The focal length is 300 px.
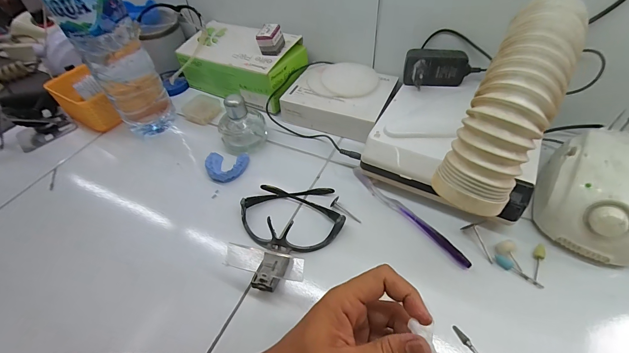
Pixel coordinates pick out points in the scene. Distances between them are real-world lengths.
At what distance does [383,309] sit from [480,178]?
0.437 ft

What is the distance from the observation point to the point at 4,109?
513mm

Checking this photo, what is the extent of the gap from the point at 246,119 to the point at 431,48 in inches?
11.82

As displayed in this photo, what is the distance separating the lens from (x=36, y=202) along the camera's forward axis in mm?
467

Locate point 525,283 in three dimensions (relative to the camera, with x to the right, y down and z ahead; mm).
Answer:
(225, 114, 321)

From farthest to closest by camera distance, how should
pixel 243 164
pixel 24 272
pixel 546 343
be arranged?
pixel 24 272 → pixel 243 164 → pixel 546 343

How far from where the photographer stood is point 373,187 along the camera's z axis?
416mm

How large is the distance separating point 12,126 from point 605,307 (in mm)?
903

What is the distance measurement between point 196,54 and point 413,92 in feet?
1.290

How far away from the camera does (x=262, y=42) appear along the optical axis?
0.489 m

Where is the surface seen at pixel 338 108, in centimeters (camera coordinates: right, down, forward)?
(3.7, -10.7, 47.4)

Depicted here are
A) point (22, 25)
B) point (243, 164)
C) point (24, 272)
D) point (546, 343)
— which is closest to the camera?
point (546, 343)

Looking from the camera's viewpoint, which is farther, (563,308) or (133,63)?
(133,63)

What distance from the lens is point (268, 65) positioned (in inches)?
19.55

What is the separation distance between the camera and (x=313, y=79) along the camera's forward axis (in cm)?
51.9

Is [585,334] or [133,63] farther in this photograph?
[133,63]

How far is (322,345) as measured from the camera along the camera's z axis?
0.223 metres

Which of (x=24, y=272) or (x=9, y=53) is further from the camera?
(x=9, y=53)

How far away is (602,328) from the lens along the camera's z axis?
0.293 metres

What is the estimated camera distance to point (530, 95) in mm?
219

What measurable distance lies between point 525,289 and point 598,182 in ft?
0.441

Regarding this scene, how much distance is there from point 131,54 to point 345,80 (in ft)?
1.094

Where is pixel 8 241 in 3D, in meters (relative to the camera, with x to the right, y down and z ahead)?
(-0.463, 0.099, 0.457)
